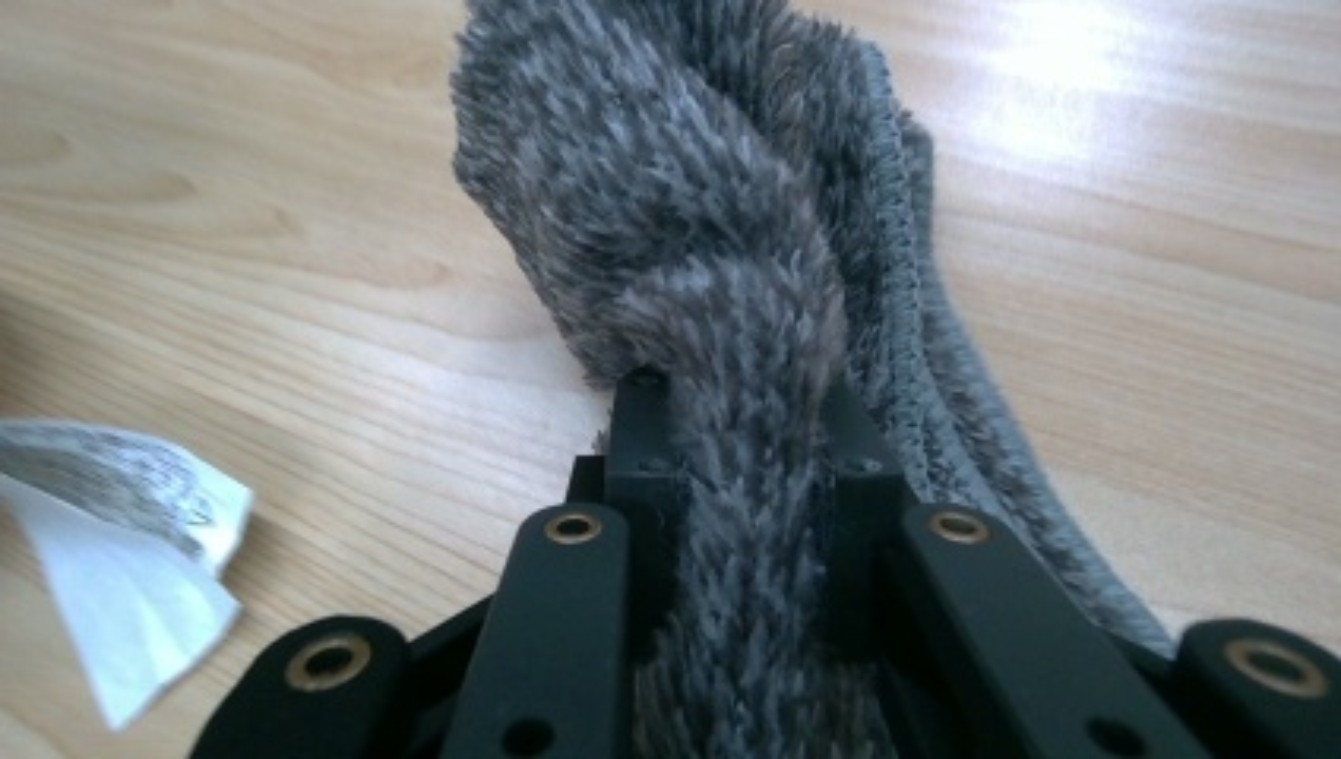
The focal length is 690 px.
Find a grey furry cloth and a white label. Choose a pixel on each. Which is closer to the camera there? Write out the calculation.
Grey furry cloth: pixel (697, 203), depth ≈ 7.8 cm
White label: pixel (109, 536), depth ≈ 13.9 cm
Depths: 7.8 < 13.9
Answer: grey furry cloth
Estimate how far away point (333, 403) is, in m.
0.15
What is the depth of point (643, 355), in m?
0.09
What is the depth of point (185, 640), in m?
0.13
